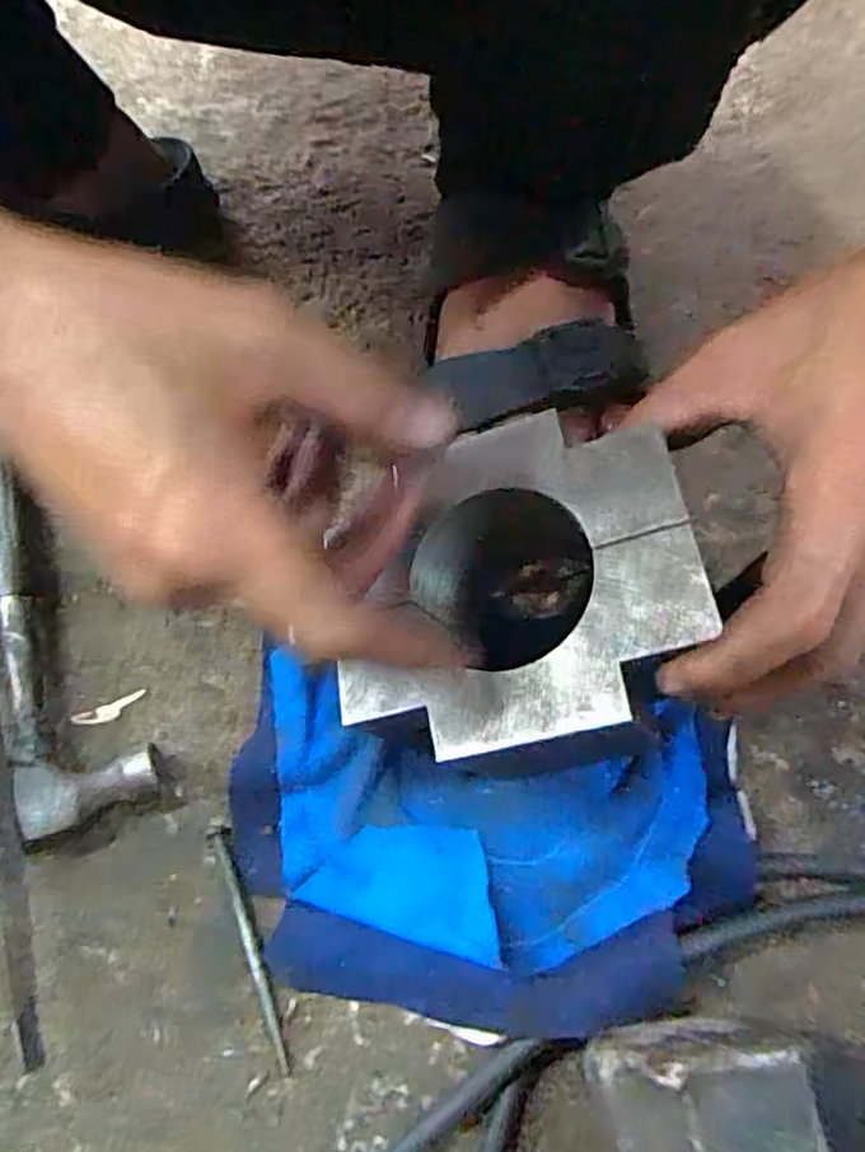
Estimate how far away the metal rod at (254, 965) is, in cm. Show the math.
Edges: (215, 826), (289, 1076)
True size ≈ 9.9 cm
Apparent size = √((289 - 215)² + (1076 - 826)²) = 261 px
Focal length ≈ 760 px
Distance from the camera = focal length · true size / apparent size = 760 · 9.9 / 261 = 28.8 cm
